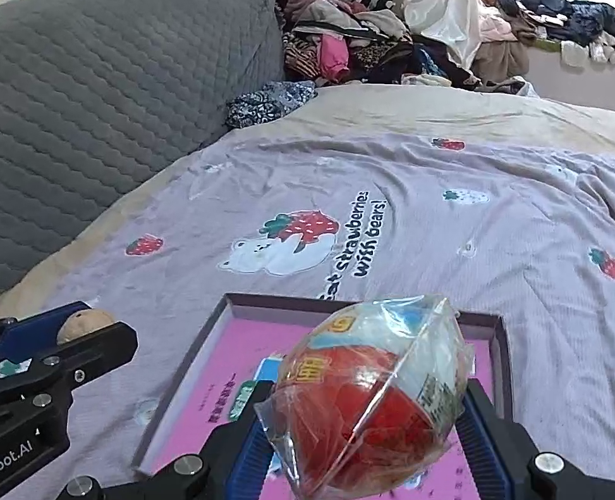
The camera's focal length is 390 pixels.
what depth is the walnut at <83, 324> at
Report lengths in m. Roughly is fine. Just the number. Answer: 0.15
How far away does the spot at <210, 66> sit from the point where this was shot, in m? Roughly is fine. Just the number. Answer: 1.17
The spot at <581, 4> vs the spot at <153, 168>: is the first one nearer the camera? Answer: nope
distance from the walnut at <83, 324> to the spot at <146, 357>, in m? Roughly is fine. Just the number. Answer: 0.28
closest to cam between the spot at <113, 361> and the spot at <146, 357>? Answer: spot at <113, 361>
